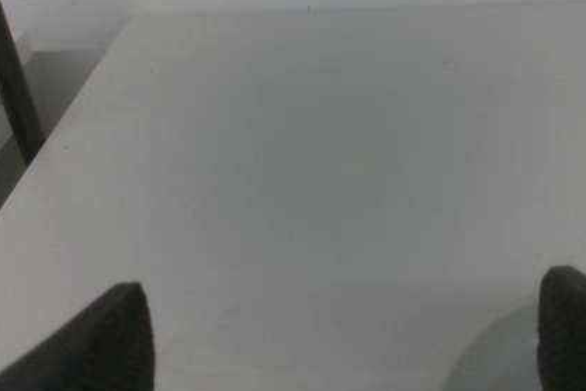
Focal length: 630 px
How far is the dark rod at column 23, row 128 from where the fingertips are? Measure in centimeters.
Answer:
39.5
